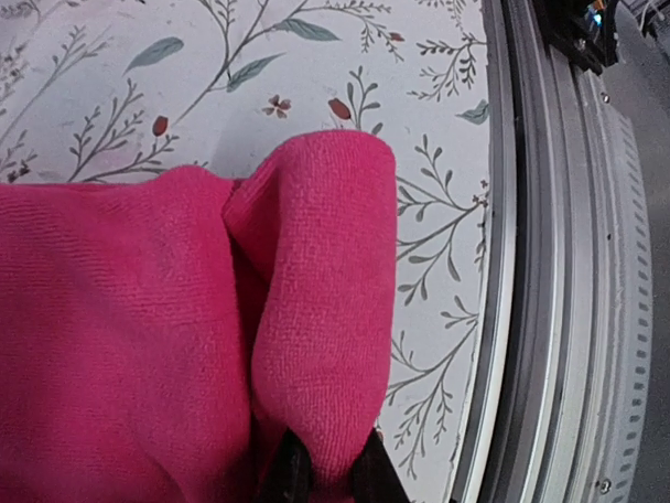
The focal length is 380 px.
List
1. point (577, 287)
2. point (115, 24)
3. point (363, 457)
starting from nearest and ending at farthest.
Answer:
1. point (363, 457)
2. point (115, 24)
3. point (577, 287)

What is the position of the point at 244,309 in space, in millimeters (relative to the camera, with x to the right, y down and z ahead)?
(-24, 15, 96)

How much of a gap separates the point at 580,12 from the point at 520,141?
188 mm

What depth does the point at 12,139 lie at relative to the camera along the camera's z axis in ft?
0.32

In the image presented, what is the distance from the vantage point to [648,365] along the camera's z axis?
0.19m

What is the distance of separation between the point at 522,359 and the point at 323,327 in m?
0.14

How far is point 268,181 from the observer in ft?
0.30

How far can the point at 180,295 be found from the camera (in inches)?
3.41

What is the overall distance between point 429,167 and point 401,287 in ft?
0.18

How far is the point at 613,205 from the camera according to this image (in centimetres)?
20.3

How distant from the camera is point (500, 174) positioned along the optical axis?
17.1 centimetres

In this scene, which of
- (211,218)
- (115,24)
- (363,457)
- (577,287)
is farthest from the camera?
(577,287)

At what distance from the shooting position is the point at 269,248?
99mm

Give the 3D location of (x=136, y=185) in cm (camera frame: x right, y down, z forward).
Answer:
(-5.9, -1.9, 10.0)

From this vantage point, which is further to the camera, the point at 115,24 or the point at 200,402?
the point at 115,24

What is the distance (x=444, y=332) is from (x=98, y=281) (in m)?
0.12

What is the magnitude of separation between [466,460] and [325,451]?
115 millimetres

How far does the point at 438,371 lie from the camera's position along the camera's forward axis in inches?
5.35

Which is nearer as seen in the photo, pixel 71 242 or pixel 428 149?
pixel 71 242

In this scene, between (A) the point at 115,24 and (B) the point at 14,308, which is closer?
(B) the point at 14,308

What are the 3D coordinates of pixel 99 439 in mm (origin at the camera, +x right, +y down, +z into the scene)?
(-67, 54, 84)

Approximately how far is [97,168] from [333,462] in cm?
11.5

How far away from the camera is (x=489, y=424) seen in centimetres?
15.9
